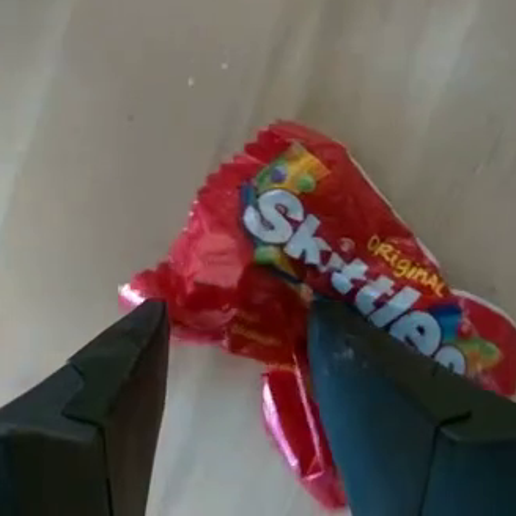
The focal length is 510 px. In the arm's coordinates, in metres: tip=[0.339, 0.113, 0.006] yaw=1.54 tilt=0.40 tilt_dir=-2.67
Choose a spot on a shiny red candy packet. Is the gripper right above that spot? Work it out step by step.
Shiny red candy packet: pixel (296, 233)
Spot straight below the gripper: (243, 325)
Gap right in the image ≈ 0.011 m
Gap up in the image ≈ 0.020 m
Image right, in the arm's axes = (cos(yaw), sin(yaw)) = (cos(1.54), sin(1.54)) = (0.031, 1.000)
Image up, in the arm's axes = (-sin(yaw), cos(yaw)) = (-1.000, 0.031)
Move = gap right × image right + gap up × image up = 0.011 × (0.031, 1.000) + 0.020 × (-1.000, 0.031) = (-0.020, 0.012) m
Target = tip + move = (0.339, 0.113) + (-0.020, 0.012) = (0.319, 0.125) m
Distance to move = √((-0.020)² + 0.012²) = 0.023 m
Lined up (within 0.02 m)? 0.023 ≥ 0.02, so no
